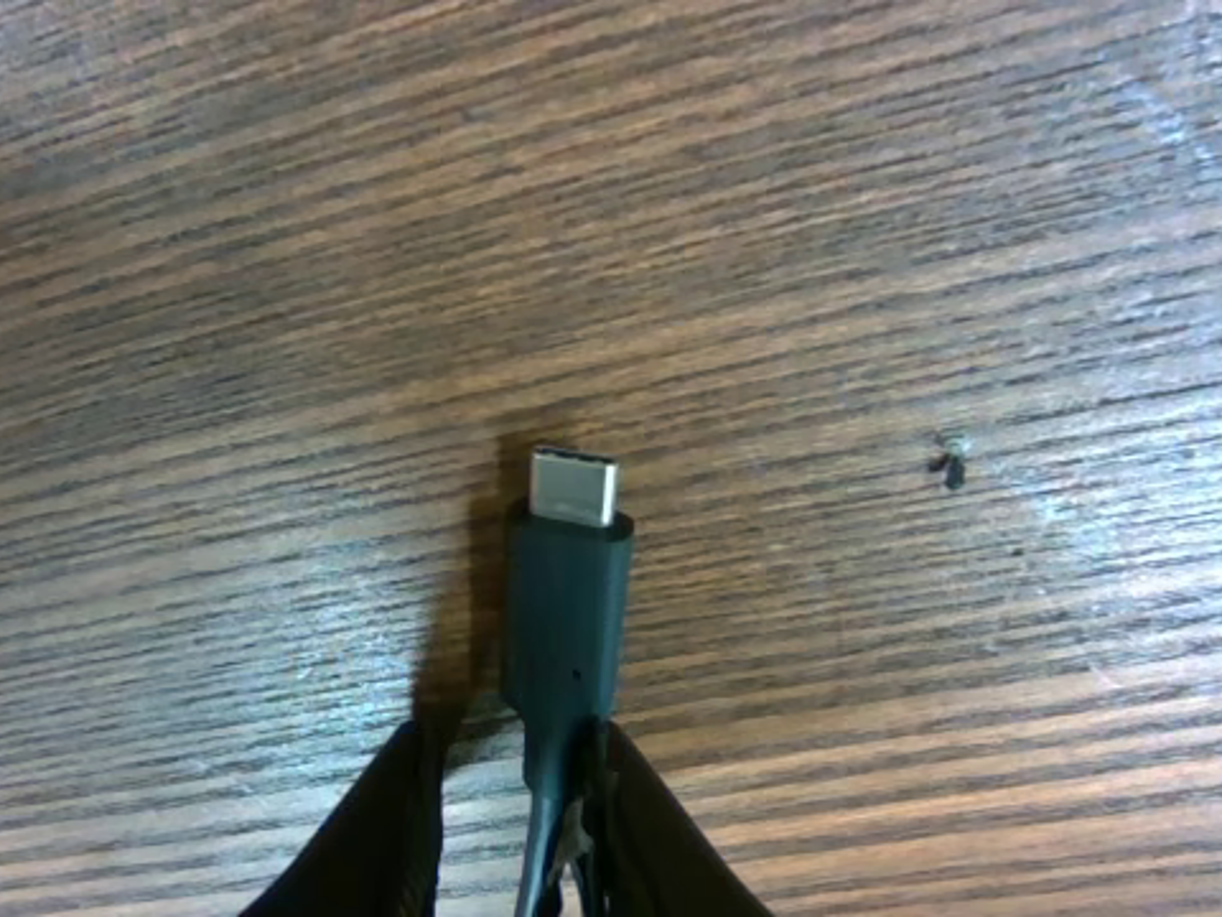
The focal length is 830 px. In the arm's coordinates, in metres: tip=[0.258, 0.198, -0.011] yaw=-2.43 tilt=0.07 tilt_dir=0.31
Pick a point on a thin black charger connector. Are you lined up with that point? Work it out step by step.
Thin black charger connector: at (568, 533)
Where the gripper would land: (512, 759)
Offset right in the image ≈ 0.006 m
Offset up in the image ≈ 0.031 m
Image right, in the arm's axes = (cos(yaw), sin(yaw)) = (cos(-2.43), sin(-2.43)) = (-0.757, -0.653)
Image up, in the arm's axes = (-sin(yaw), cos(yaw)) = (0.653, -0.757)
Move = offset right · image right + offset up · image up = 0.006 · (-0.757, -0.653) + 0.031 · (0.653, -0.757) = (0.016, -0.027) m
Target = tip + move = (0.258, 0.198) + (0.016, -0.027) = (0.274, 0.171) m
Distance to move = √(0.016² + (-0.027)²) = 0.031 m
Lined up (within 0.02 m)? 0.031 ≥ 0.02, so no
